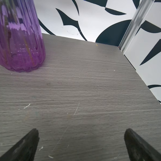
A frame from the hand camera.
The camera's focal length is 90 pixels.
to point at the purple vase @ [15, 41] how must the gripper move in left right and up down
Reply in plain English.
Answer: Correction is 0.122 m left and 0.074 m up.
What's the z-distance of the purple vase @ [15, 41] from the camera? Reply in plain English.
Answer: Close to 0.165 m.
